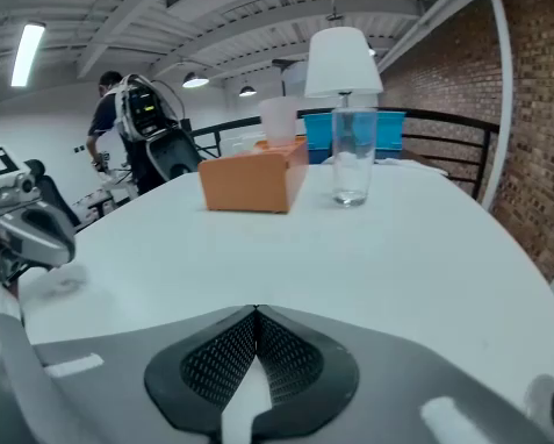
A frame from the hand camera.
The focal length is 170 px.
[request] Find the pink cup. Give the pixel, then the depth in centimetres.
[reply] x=279, y=119, 31.1cm
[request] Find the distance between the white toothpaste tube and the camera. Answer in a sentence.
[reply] I can't tell, because I don't see any white toothpaste tube.
[request] how far away is pixel x=251, y=98 from the camera in this shot
Answer in a sentence.
[reply] The camera sees pixel x=251, y=98 at a depth of 433.4cm.
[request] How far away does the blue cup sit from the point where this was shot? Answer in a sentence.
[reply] This photo doesn't show any blue cup.
